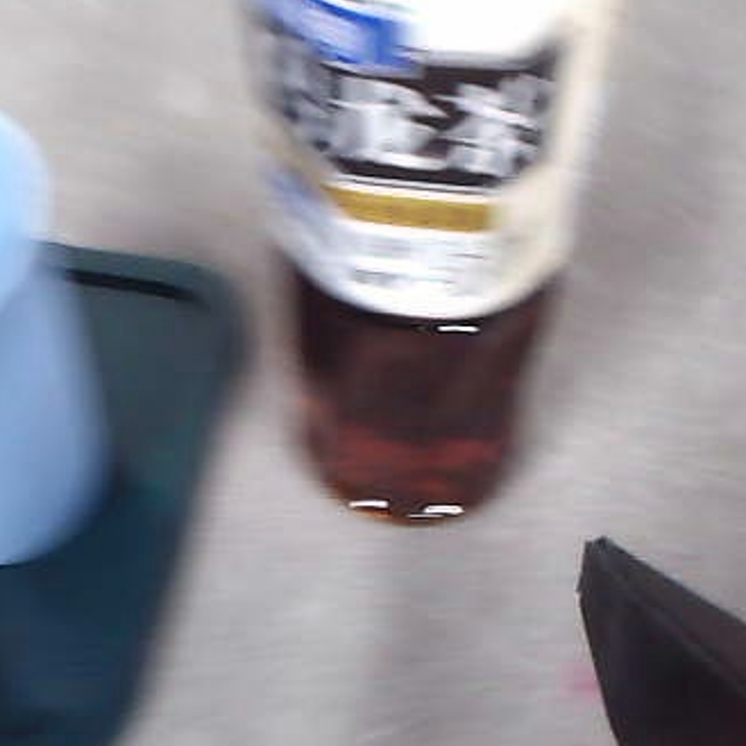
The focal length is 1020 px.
what correction lines the end effector up with the oolong bottle near (x=429, y=132)? horizontal and vertical 2cm right and 4cm up, then it's aligned.
How far in front of the tool tip does the oolong bottle near (x=429, y=132) sit along the approach axis, ignoring sideways offset? Roughly 5cm.
